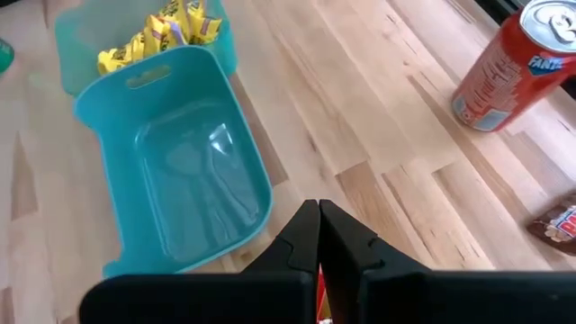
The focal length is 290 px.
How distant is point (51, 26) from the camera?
1.385ft

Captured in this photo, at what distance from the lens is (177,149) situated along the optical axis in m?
0.33

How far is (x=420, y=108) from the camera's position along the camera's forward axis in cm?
33.2

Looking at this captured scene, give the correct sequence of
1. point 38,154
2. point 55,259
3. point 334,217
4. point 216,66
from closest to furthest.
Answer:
point 334,217
point 216,66
point 55,259
point 38,154

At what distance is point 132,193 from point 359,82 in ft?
0.92

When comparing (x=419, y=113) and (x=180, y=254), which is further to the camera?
(x=419, y=113)

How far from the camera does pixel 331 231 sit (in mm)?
80

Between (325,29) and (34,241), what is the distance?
1.380ft

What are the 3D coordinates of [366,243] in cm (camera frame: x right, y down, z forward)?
(1.8, 2.0, 7.0)

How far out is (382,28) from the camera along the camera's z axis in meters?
0.37

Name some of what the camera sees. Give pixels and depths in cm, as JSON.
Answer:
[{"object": "red can", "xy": [511, 66], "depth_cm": 22.8}]

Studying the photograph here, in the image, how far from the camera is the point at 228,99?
311 millimetres

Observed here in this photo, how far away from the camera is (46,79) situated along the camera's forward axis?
389 mm

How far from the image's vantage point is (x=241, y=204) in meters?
0.31

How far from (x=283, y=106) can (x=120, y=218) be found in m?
0.20

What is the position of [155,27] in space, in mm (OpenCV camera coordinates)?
(-143, -138, 298)

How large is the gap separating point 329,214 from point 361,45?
0.33 meters

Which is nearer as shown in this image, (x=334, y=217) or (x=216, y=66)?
(x=334, y=217)
